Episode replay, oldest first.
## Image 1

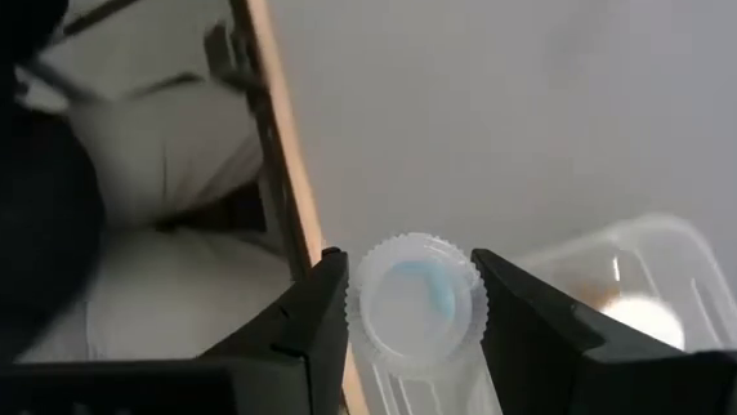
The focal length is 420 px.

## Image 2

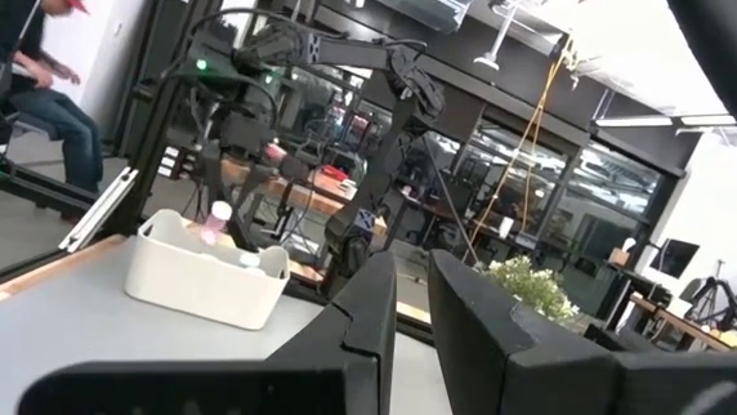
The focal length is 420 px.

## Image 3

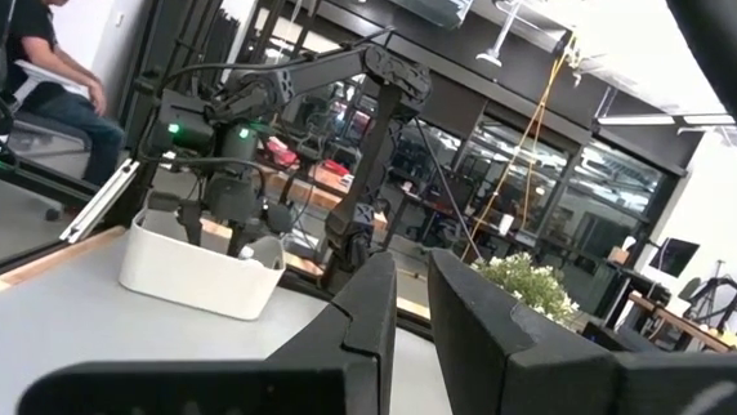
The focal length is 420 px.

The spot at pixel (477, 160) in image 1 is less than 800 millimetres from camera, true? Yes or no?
Yes
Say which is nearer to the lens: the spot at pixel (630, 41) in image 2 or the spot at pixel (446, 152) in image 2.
spot at pixel (630, 41) in image 2
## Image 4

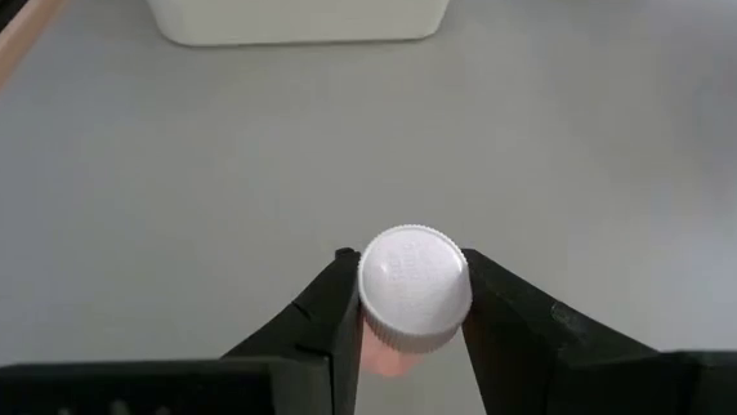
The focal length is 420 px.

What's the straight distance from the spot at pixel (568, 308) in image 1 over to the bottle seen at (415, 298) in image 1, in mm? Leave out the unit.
36
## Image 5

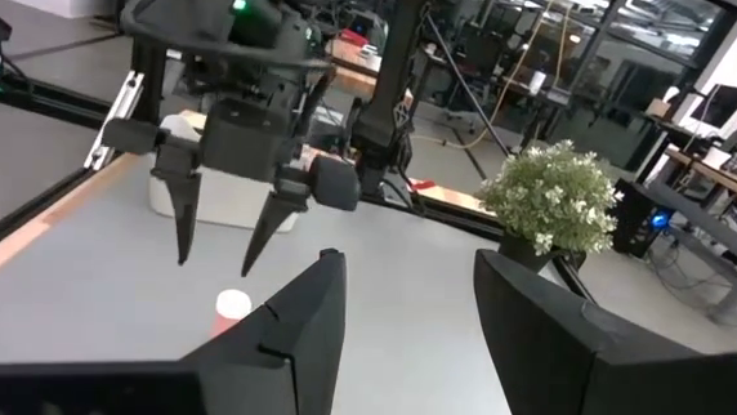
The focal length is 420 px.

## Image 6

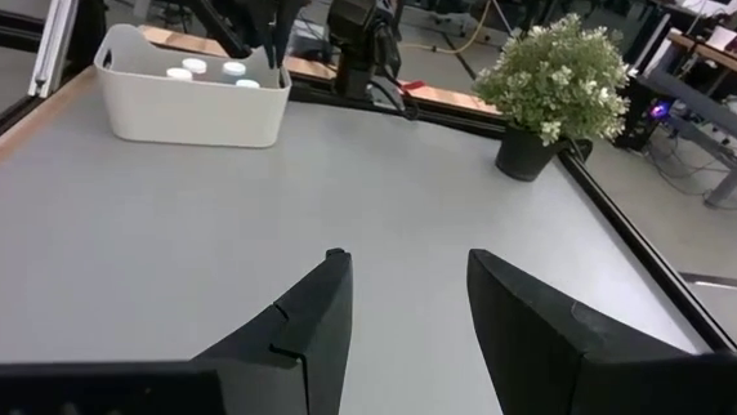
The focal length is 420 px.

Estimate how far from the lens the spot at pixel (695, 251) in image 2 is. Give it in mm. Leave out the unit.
3375
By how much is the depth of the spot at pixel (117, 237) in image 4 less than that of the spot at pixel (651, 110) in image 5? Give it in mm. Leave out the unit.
3361
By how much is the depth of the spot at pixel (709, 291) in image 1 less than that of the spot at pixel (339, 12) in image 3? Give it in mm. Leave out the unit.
3838
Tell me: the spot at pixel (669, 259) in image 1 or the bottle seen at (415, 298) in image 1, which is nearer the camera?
bottle seen at (415, 298) in image 1
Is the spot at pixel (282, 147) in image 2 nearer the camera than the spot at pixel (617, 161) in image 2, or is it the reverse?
spot at pixel (282, 147) in image 2
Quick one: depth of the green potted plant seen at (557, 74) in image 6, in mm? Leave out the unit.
464
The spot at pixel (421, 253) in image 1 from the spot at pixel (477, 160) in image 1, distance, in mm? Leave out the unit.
244
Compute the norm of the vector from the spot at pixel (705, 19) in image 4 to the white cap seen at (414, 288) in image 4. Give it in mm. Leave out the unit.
366
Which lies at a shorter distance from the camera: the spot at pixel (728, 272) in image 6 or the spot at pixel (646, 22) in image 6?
spot at pixel (728, 272) in image 6
